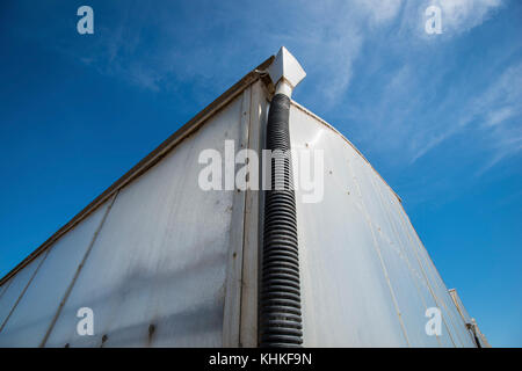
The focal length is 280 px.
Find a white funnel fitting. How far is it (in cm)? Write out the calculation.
Position in the image: (285, 72)
Edges: (283, 46), (288, 96)
Size in pixels = √((288 - 283)² + (96 - 46)²) = 50 px
True size ≈ 34.4 cm
Depth = focal length × true size / size in pixels = 280 × 34.4 / 50 = 192.6 cm
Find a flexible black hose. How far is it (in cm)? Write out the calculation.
Position in the image: (281, 240)
Edges: (278, 94), (278, 347)
Size in pixels = 347 - 94 = 253 px
True size ≈ 113.3 cm
Depth = focal length × true size / size in pixels = 280 × 113.3 / 253 = 125.4 cm
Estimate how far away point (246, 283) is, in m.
1.26
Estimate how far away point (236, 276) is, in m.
1.27
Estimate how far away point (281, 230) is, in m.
1.33
